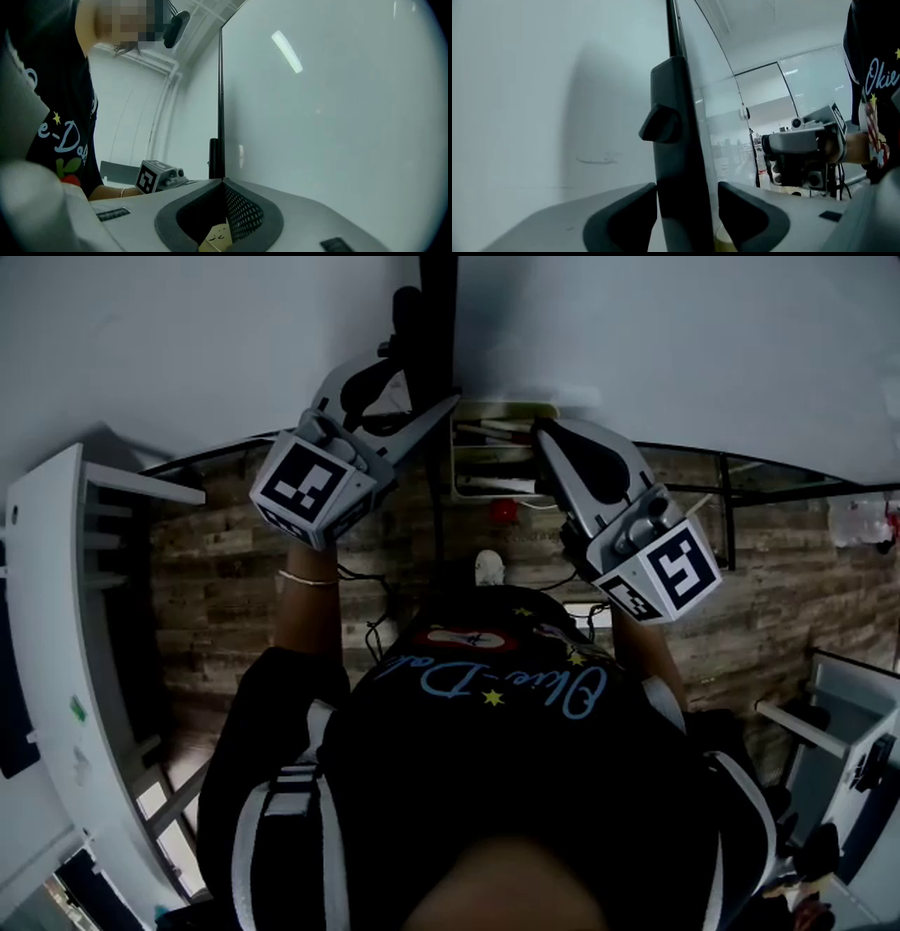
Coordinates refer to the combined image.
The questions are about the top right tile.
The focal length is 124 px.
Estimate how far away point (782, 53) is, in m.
1.59
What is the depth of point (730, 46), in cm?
205.1
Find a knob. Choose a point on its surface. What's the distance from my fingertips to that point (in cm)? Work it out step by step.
Where the fingertips would meet: at (696, 178), depth: about 11.0 cm
Knob: at (660, 125), depth: about 9.4 cm
Forward = object depth - fingertip depth = 9.4 - 11.0 = -1.6 cm
Right of the fingertips: about -2.9 cm
Down from the fingertips: about -5.0 cm
Distance = sqrt(forward^2 + right^2 + down^2) = sqrt((-1.6)^2 + (-2.9)^2 + (-5.0)^2) = 6.0 cm
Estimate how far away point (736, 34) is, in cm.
197.7
